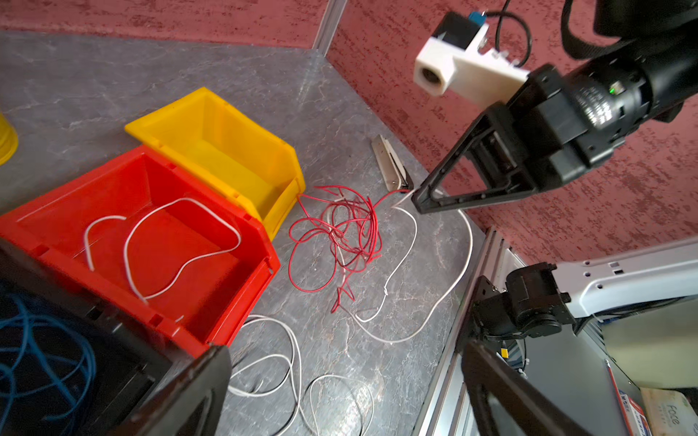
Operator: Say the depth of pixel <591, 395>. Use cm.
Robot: 51.4 centimeters.
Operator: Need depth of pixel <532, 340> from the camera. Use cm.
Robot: 51.1 centimeters.
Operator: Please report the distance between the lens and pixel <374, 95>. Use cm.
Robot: 75.4 centimeters.
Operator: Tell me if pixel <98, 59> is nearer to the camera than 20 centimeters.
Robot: No.
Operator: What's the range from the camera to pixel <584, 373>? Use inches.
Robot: 21.4 inches.
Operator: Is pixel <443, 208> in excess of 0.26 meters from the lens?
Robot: No.
